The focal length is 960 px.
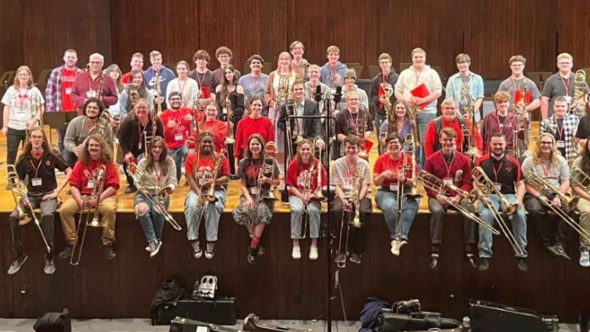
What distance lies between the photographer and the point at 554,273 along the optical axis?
8.81 metres

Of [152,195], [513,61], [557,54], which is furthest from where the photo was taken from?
[557,54]

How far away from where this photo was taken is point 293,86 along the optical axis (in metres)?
10.1

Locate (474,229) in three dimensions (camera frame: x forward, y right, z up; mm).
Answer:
(8571, 1602, -571)

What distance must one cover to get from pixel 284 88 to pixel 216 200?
2331 mm

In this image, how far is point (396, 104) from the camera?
9845 mm

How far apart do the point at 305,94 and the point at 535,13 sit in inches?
243

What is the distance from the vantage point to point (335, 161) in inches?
349

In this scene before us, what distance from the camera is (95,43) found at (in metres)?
16.2

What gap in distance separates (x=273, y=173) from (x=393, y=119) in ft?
5.73

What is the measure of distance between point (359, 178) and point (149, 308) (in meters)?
2.33

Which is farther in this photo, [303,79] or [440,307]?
[303,79]

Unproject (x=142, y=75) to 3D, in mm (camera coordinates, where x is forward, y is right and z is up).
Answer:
(11200, -1764, 1044)

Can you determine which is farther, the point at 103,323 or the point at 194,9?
the point at 194,9

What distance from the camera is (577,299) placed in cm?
881

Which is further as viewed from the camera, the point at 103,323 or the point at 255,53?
the point at 255,53

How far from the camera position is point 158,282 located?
29.7 ft

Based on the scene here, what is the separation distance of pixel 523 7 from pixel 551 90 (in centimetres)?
502

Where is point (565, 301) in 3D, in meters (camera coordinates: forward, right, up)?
(8.83, 2.50, -1.25)

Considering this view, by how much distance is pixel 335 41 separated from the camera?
52.1ft

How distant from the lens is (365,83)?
12915 mm

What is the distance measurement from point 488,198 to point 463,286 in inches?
36.4

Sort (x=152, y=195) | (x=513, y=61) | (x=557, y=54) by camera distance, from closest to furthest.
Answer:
(x=152, y=195), (x=513, y=61), (x=557, y=54)
